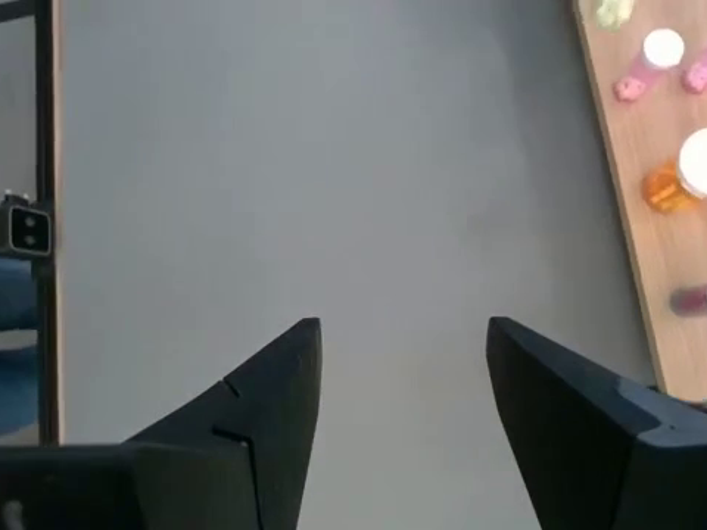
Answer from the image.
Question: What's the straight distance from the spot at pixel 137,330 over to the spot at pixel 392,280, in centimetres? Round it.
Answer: Somewhere around 25 cm.

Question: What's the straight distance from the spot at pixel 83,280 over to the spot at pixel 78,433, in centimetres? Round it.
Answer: Somewhere around 15 cm.

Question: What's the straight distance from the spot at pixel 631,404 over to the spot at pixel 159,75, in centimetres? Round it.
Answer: Somewhere around 54 cm.

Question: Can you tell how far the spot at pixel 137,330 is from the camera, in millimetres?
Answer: I'd say 459 mm.

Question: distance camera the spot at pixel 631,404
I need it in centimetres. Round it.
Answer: It's 7 cm away.

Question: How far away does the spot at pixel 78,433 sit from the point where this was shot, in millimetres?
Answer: Maybe 452 mm.

